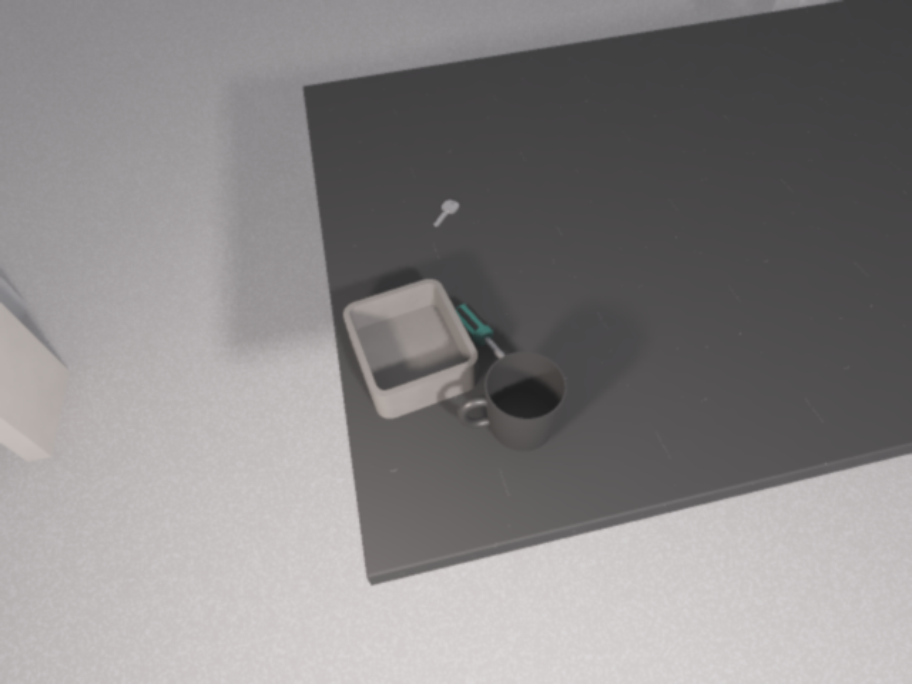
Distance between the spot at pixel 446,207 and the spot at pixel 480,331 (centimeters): 23.5 centimetres
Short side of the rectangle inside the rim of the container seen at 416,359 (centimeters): 10.1 centimetres
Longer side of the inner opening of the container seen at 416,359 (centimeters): 11.7 centimetres
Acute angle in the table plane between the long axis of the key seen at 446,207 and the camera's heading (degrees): 32 deg
